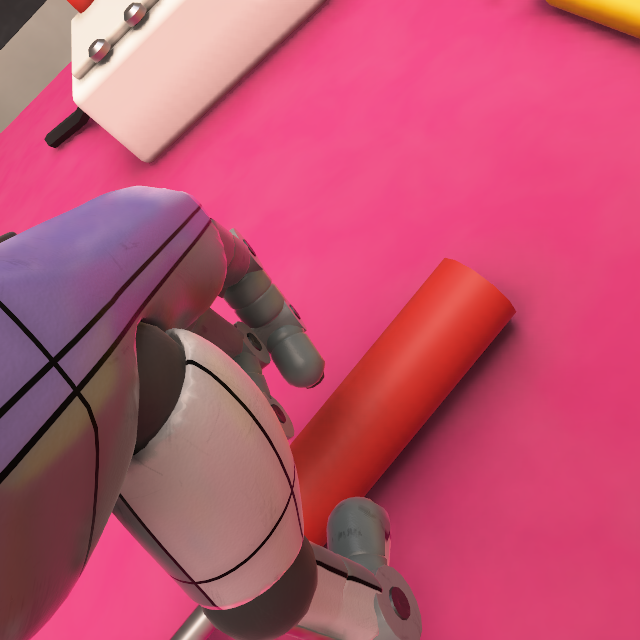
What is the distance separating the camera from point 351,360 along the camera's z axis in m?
0.255

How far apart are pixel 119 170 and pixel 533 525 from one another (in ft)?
1.456

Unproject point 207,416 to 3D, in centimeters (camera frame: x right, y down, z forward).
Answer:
(-1.7, 1.4, 8.9)

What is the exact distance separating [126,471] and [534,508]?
0.142 m

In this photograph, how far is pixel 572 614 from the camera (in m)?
0.164

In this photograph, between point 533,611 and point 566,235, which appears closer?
point 533,611

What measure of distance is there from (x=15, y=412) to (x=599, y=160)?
22.9 cm

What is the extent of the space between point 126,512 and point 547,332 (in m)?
0.162

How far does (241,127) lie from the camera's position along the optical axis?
41.8 centimetres

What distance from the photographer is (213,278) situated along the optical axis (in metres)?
0.121

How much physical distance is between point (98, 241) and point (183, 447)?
1.36 inches

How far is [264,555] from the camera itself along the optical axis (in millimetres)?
99

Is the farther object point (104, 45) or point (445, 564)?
point (104, 45)

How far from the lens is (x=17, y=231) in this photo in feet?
1.923

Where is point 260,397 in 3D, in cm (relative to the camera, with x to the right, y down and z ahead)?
(-1.0, 1.3, 10.0)

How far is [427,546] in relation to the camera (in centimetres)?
19.7

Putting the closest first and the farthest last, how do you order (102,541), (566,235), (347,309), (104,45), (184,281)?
(184,281) < (566,235) < (347,309) < (102,541) < (104,45)

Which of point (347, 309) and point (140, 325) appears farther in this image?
point (347, 309)

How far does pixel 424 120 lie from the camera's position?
305 millimetres

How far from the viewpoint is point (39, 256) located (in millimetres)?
82

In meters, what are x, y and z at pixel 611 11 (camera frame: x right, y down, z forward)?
(0.120, -0.127, 0.249)

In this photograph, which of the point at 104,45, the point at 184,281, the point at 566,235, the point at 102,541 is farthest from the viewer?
the point at 104,45

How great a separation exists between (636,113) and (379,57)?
17.1cm
